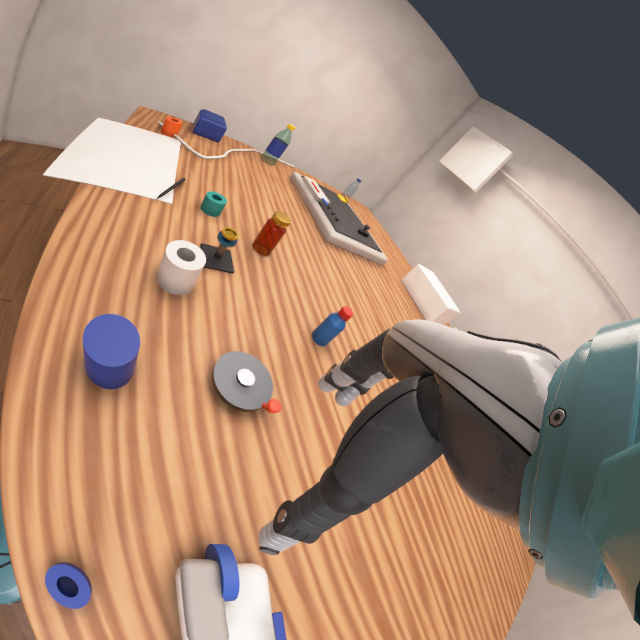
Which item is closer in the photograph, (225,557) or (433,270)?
(225,557)

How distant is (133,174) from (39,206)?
4.086 ft

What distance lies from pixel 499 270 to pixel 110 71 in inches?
140.79

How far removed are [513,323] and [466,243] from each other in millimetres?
873

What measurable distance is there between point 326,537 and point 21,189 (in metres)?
2.40

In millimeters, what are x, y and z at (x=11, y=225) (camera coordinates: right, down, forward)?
(-1742, -534, 874)

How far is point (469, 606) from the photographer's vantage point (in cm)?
41.4

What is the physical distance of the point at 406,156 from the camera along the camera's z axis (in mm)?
2785

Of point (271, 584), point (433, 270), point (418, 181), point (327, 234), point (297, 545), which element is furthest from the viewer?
point (418, 181)

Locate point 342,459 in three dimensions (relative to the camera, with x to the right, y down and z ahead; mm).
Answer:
(8, 47, 88)

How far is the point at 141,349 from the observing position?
429 millimetres

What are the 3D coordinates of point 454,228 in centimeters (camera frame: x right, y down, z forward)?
(131.5, -89.4, 250.1)

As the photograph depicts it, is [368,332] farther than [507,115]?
No

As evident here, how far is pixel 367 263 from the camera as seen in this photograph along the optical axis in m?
1.35

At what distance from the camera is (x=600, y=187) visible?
54.57 inches

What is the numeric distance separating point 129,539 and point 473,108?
3.92 metres

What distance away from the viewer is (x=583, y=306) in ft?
5.11

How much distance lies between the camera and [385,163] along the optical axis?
2802 millimetres

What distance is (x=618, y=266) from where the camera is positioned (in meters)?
1.32

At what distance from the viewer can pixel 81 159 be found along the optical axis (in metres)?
0.56

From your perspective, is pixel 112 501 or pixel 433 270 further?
pixel 433 270

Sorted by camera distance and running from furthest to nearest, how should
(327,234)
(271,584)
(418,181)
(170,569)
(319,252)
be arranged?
(418,181) → (327,234) → (319,252) → (271,584) → (170,569)

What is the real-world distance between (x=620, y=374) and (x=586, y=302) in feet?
8.25
